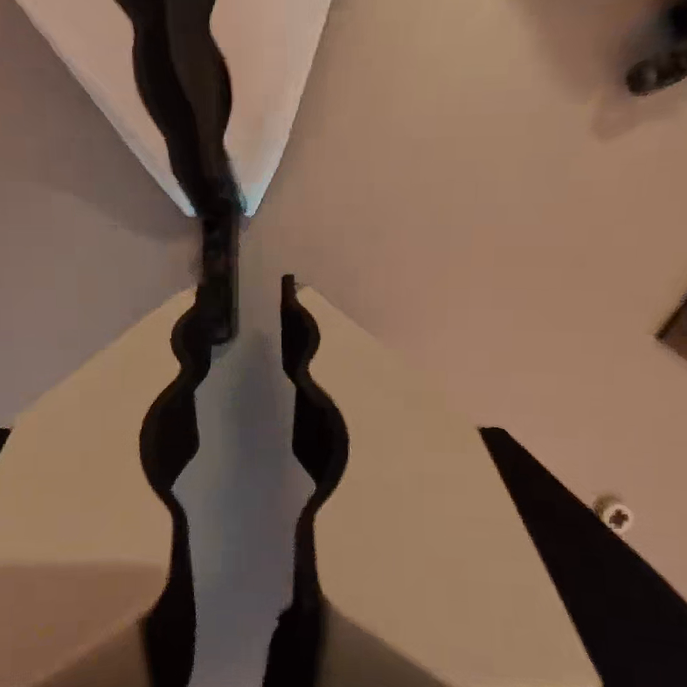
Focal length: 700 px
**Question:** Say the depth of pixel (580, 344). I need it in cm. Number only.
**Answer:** 18.4

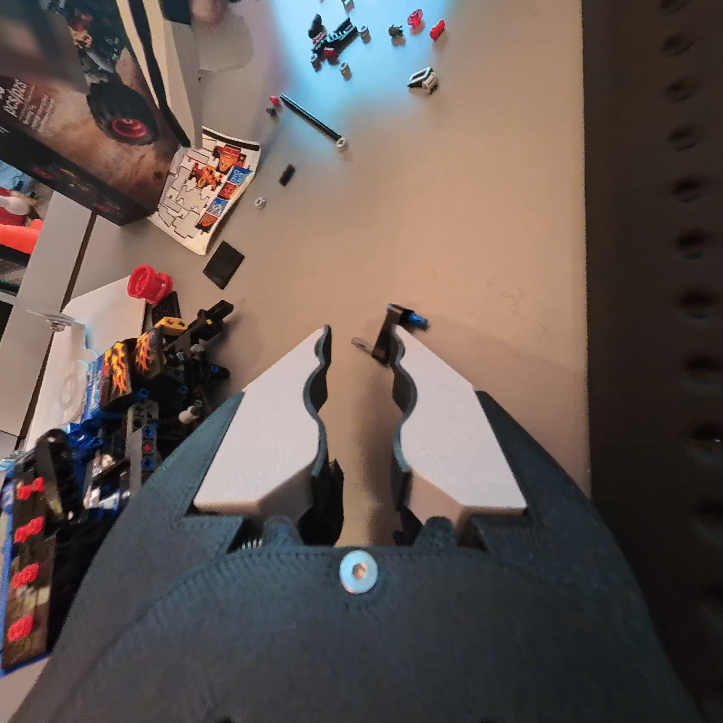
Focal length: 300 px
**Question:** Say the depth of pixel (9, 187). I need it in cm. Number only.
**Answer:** 307.2

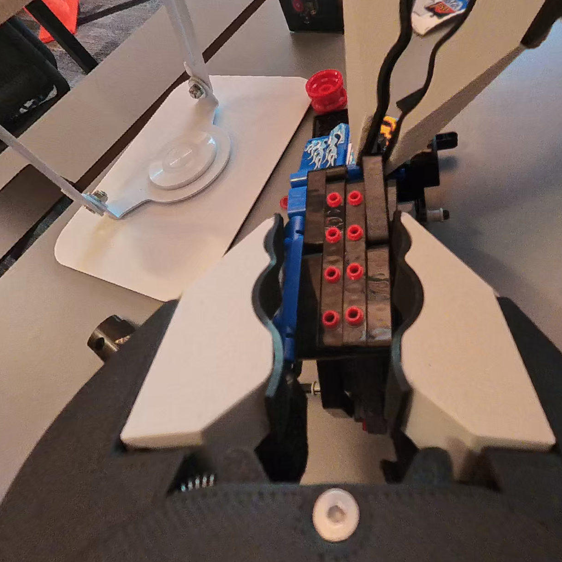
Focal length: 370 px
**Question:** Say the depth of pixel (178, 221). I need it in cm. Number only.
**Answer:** 30.1

